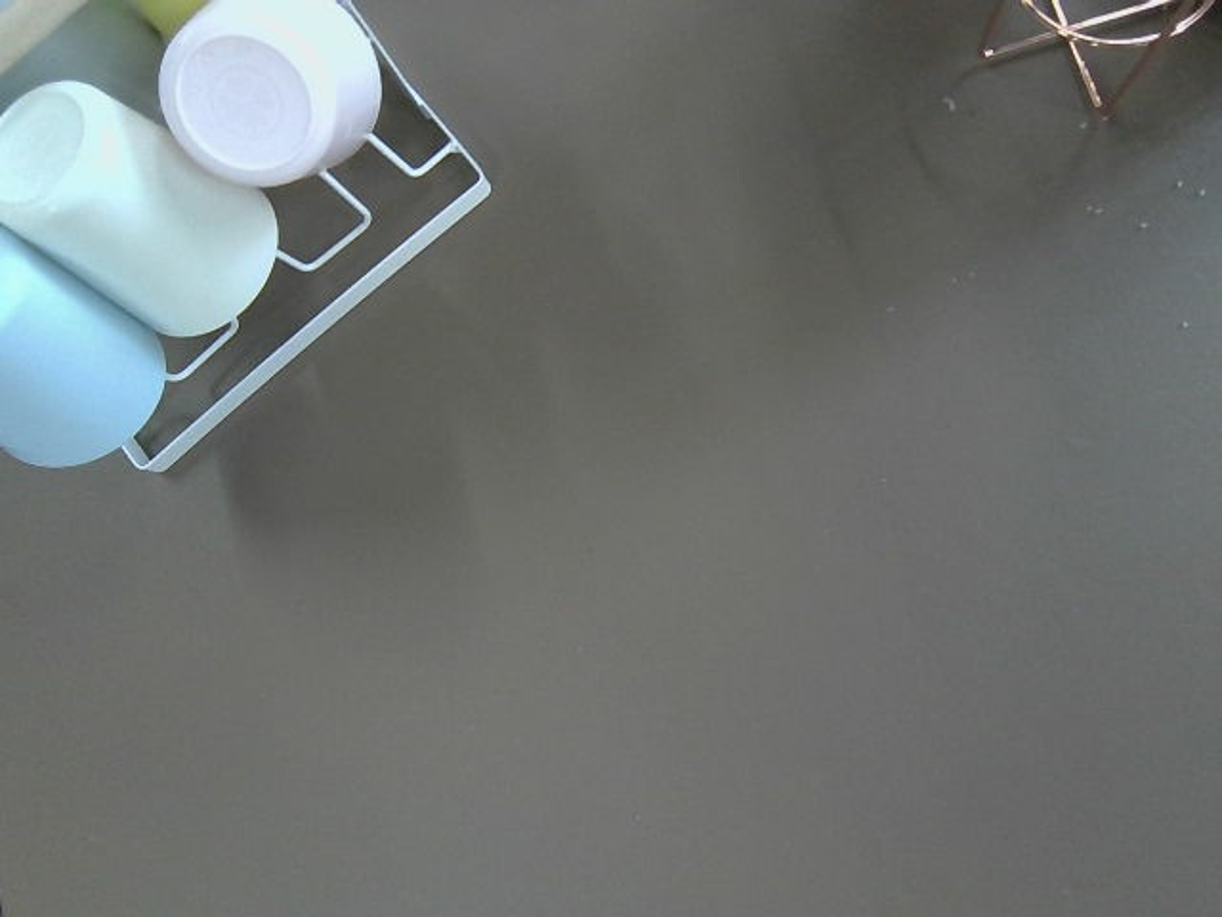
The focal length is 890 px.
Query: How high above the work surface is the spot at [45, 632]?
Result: approx. 0.000 m
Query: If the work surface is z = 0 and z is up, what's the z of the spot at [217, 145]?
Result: approx. 0.150 m
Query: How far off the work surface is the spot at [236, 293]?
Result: approx. 0.092 m
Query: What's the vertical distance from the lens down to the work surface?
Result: approx. 0.415 m
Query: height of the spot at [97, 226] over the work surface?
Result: approx. 0.147 m
